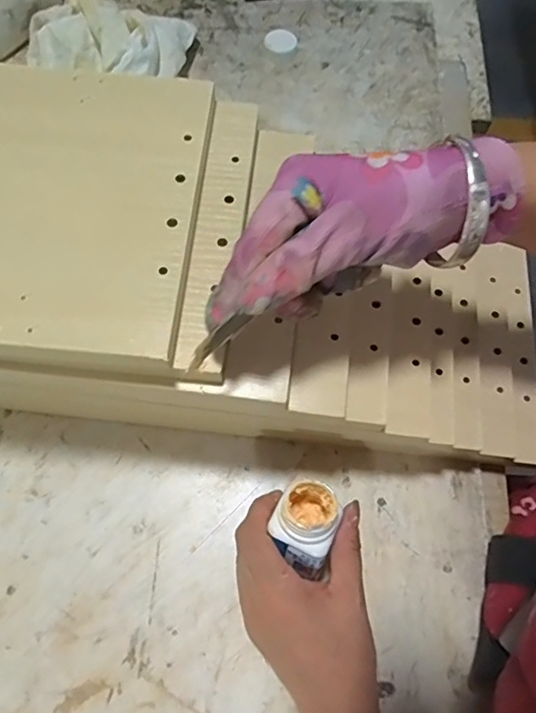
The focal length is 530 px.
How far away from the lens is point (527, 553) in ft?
1.131

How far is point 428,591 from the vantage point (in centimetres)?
37.4

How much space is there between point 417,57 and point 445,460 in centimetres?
44.5

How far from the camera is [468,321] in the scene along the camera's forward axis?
405mm

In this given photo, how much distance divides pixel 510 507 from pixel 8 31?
2.155ft

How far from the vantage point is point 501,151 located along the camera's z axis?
241 mm

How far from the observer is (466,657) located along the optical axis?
1.174 feet

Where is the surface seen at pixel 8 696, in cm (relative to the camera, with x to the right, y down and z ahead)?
(-16.6, 21.8, 34.2)

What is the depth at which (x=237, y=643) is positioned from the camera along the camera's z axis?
0.358 meters

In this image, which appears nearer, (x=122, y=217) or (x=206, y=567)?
(x=122, y=217)

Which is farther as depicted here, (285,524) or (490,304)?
(490,304)

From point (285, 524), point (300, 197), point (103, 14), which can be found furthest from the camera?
point (103, 14)

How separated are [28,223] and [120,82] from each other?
0.119 metres

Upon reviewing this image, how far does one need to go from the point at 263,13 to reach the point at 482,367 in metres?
0.484

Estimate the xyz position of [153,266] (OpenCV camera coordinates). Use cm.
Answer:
(-6.3, -4.9, 29.1)

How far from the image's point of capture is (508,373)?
41.0 centimetres

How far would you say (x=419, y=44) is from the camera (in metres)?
0.593

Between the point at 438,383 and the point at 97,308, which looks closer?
the point at 97,308

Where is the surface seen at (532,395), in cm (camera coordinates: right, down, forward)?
(20.4, 3.1, 41.4)

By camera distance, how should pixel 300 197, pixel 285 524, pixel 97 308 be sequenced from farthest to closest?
1. pixel 285 524
2. pixel 97 308
3. pixel 300 197

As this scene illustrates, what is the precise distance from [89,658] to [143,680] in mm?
39

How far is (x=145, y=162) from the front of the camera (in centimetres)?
31.9

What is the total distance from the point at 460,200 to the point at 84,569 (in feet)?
1.096
